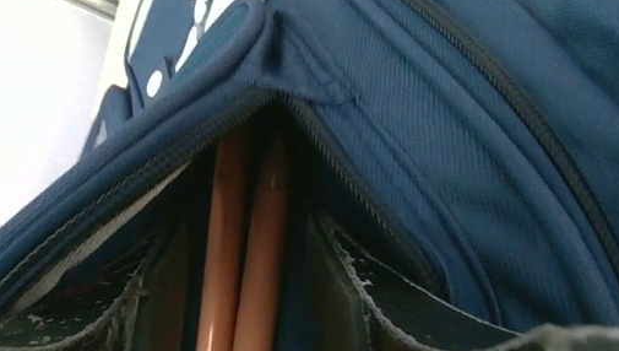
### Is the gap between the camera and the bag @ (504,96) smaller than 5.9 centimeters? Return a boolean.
False

